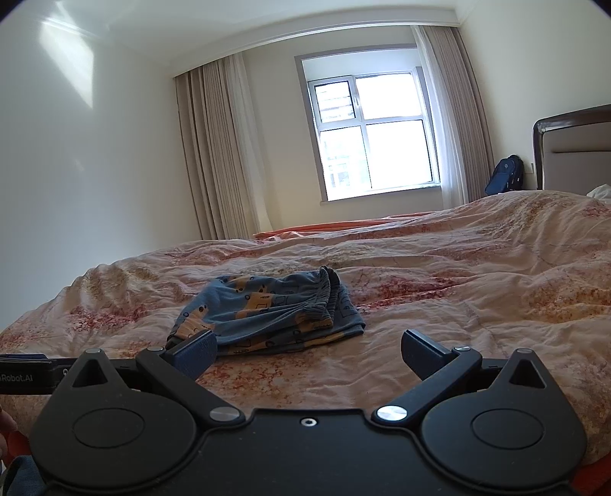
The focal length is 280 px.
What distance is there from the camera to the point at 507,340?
0.755 ft

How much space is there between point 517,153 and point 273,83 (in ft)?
8.192

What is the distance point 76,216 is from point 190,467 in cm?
193.5

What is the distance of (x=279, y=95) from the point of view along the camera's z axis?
2.612m

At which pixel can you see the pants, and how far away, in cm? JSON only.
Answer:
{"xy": [267, 313], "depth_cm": 32.9}

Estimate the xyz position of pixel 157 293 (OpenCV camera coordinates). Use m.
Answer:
(-0.313, 0.063, 0.529)

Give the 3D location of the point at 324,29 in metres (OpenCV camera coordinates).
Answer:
(0.150, -2.324, 2.135)

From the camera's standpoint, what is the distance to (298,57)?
246.1 centimetres

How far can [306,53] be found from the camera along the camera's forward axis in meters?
2.440

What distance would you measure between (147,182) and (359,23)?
2531mm

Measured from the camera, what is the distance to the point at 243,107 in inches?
100.36

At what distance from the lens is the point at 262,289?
0.417 meters

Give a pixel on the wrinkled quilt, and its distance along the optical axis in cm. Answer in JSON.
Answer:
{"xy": [458, 275], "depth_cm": 40.5}

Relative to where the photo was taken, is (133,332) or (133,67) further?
(133,67)

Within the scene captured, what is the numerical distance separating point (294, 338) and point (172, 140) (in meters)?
2.909

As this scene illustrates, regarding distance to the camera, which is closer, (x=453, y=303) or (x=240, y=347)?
(x=240, y=347)

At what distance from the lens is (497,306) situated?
29.4cm

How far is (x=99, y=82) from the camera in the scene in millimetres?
1385
